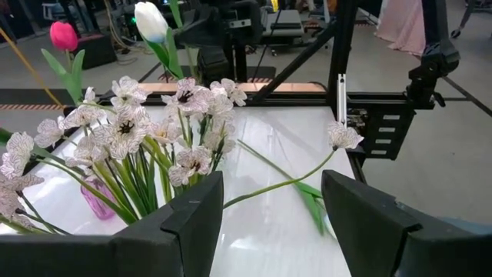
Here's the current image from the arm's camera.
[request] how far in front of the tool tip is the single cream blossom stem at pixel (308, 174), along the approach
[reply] 33.8 centimetres
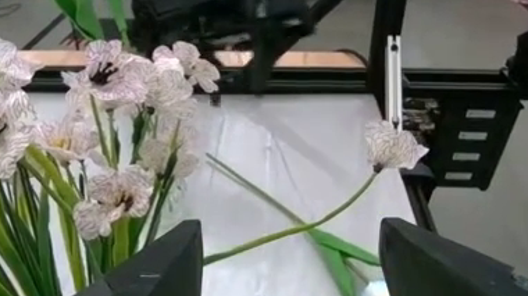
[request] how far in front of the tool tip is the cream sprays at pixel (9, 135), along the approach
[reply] 5.8 centimetres
